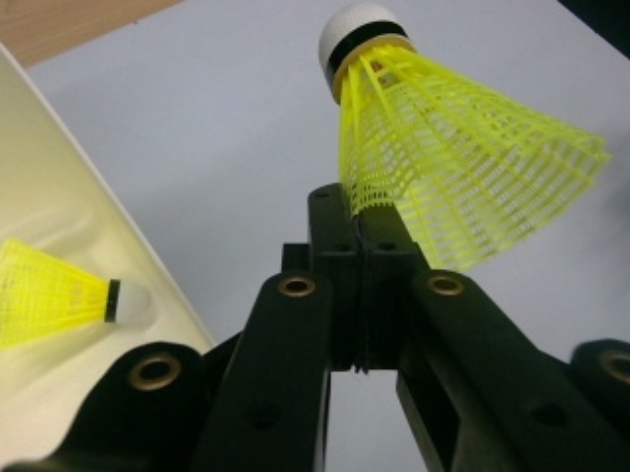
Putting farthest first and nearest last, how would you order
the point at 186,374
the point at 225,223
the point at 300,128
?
the point at 300,128, the point at 225,223, the point at 186,374

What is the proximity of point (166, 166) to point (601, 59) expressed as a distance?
0.455m

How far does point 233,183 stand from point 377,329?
25.6cm

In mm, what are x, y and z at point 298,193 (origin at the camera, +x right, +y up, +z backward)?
(-13, 33, -333)

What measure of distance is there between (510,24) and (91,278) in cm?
46.2

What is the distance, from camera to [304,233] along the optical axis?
32.2 centimetres

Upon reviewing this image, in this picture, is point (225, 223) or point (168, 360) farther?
point (225, 223)

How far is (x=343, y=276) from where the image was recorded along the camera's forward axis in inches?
3.46

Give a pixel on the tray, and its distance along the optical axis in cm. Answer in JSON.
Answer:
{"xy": [18, 166], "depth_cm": 24.3}

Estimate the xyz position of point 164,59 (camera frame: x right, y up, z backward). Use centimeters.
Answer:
(-12.7, 14.8, -35.8)

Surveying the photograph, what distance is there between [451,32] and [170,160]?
0.305 meters

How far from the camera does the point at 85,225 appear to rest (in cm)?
29.0

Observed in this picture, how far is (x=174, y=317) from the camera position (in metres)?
0.275

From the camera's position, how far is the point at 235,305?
29.3 cm

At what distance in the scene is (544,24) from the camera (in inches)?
17.92

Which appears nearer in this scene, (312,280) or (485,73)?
(312,280)

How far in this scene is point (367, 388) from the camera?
287mm

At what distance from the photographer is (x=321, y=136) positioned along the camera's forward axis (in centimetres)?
35.6

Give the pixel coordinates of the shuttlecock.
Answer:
[449, 166]
